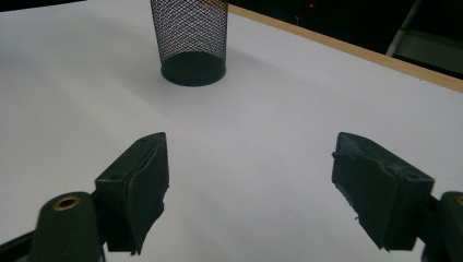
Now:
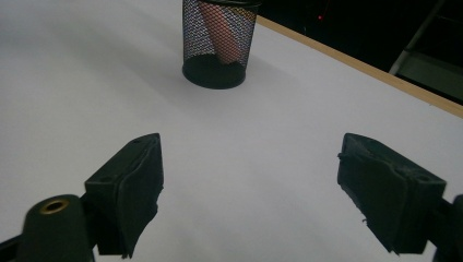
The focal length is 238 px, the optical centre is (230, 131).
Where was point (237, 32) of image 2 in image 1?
[212, 25]
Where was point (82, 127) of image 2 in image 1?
[59, 137]
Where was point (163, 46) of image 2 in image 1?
[143, 48]
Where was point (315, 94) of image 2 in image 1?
[300, 82]
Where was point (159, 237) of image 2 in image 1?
hidden
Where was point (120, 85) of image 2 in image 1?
[99, 92]
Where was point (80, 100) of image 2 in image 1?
[58, 111]
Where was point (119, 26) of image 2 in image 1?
[99, 33]
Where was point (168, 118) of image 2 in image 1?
[148, 120]
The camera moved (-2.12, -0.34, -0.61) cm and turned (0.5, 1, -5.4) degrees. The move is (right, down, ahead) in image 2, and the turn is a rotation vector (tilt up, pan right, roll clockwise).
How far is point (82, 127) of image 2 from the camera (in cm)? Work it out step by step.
Same point in image 1: (59, 137)
Lens distortion: small
Corrected for the turn = (59, 137) rotated by (-0.5, -1, 5.4) degrees = (53, 123)
Disparity in x = 53 - 82 = -29 px
Pixels from centre = 53 - 230 = -177 px
Depth = (focal length · move right - pixels from centre · move ahead) / disparity = (238 · (-2.12) - (-177) · (-0.61)) / (-29) = (-504.56 - 107.97) / (-29) = -612.53 / (-29) = 21.1 cm
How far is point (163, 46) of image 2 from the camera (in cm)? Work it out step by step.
Same point in image 1: (143, 48)
Lens distortion: small
Corrected for the turn = (143, 48) rotated by (-0.5, -1, 5.4) degrees = (147, 42)
Disparity in x = 147 - 163 = -16 px
Pixels from centre = 147 - 230 = -83 px
Depth = (focal length · move right - pixels from centre · move ahead) / disparity = (238 · (-2.12) - (-83) · (-0.61)) / (-16) = (-504.56 - 50.63) / (-16) = -555.19 / (-16) = 34.7 cm
